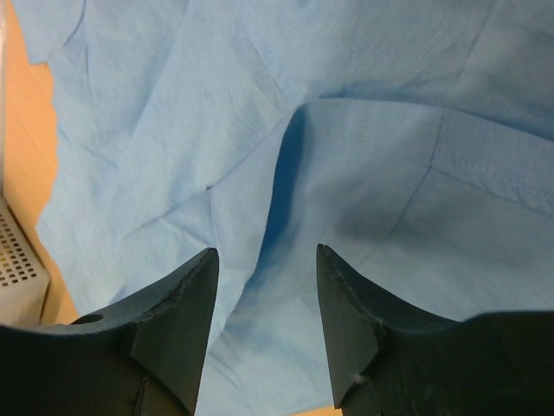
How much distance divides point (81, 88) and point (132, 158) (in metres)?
0.07

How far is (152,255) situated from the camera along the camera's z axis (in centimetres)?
31.4

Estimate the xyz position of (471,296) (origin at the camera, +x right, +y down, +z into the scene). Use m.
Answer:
(0.084, 0.038, 0.148)

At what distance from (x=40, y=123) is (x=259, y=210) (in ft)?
1.15

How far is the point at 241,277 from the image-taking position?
0.24m

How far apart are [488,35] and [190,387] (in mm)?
143

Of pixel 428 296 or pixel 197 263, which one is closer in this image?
pixel 197 263

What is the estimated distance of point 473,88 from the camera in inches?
4.59

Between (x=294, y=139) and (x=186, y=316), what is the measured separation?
0.10 meters

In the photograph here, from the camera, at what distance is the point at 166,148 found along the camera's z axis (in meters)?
0.25

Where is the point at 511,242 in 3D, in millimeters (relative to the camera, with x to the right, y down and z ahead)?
(89, 12, 129)

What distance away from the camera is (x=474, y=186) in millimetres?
128

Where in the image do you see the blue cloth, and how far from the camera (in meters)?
(346, 173), 0.160 meters

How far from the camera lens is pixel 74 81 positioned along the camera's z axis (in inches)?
10.80

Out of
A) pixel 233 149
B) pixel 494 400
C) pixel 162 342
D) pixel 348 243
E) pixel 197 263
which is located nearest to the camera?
pixel 494 400

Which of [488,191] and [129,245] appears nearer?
[488,191]

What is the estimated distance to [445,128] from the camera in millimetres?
127

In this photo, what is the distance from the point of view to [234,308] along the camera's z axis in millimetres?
257
